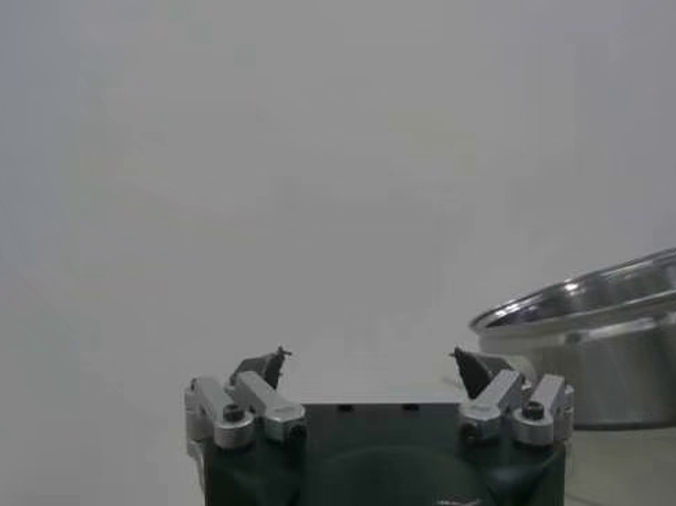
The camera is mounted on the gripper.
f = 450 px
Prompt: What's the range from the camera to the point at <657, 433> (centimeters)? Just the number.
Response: 26.0

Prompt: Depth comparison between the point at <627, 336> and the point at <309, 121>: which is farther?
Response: point at <309, 121>

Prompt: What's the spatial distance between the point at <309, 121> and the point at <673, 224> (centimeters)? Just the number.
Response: 64.8

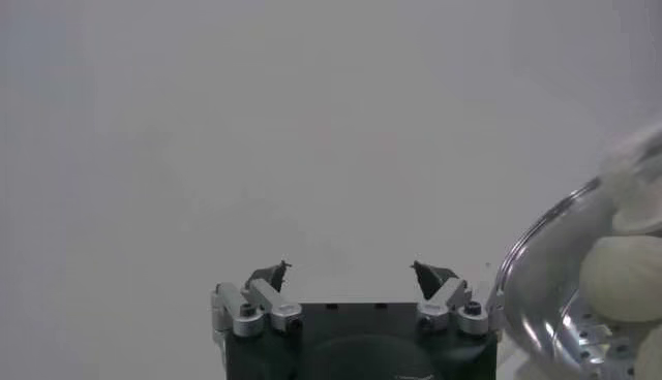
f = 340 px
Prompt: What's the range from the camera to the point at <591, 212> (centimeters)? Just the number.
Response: 33.5

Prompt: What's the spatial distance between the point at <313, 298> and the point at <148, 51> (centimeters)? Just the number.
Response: 40.5

